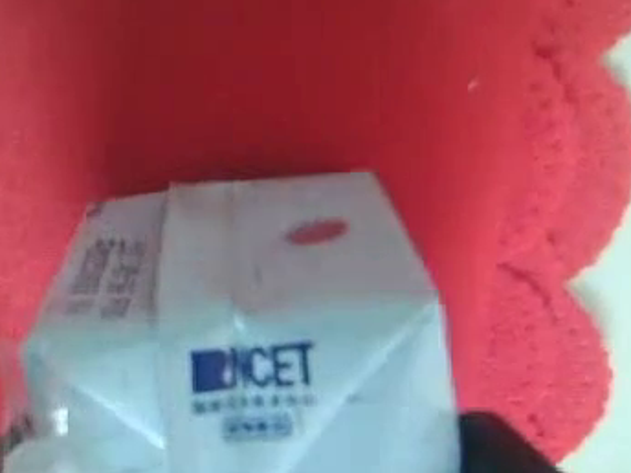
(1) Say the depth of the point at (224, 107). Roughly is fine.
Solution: It's roughly 13 cm from the lens.
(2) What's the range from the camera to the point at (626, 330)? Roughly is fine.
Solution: Somewhere near 16 cm.
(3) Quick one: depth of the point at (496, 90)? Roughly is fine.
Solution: Roughly 14 cm.
